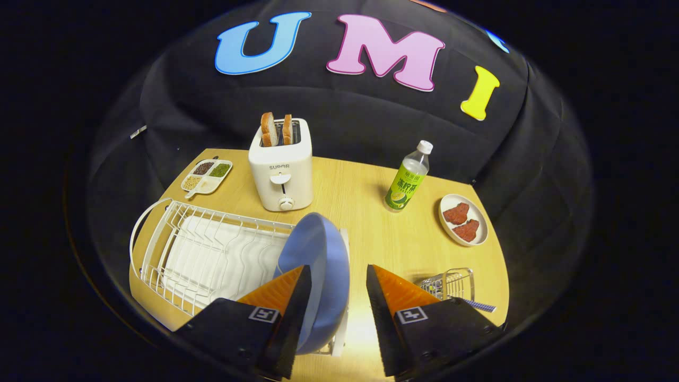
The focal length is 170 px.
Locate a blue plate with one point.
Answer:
(318, 249)

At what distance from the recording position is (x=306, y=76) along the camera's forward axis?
14.39 inches

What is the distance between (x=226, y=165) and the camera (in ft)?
1.461

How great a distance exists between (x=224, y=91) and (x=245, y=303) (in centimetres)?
63.1

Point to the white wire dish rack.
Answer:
[175,239]

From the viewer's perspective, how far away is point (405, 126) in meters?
0.521

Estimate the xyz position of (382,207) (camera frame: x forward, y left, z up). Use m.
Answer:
(0.451, -0.101, -0.027)

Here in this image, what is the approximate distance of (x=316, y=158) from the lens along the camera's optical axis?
1.849 ft

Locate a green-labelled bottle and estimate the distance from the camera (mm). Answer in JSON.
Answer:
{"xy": [406, 180], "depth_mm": 358}

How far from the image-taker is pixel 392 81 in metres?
0.390

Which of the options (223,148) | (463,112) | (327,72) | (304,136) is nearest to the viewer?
(304,136)

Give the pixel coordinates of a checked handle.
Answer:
(480, 305)

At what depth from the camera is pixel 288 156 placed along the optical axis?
281mm

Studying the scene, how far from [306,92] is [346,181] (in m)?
0.336

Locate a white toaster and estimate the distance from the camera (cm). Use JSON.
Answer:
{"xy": [281, 170], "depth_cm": 28.6}

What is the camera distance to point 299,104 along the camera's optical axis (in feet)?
1.451

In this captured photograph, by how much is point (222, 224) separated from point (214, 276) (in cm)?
13.9

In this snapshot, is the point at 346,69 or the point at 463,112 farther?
the point at 463,112

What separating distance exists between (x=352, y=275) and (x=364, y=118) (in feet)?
1.657

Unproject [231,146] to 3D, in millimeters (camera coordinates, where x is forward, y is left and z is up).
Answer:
(539, 437, 231)

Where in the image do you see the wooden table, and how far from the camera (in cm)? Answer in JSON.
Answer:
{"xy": [360, 212], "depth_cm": 42.9}

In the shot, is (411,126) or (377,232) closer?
(377,232)

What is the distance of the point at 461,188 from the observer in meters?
0.578
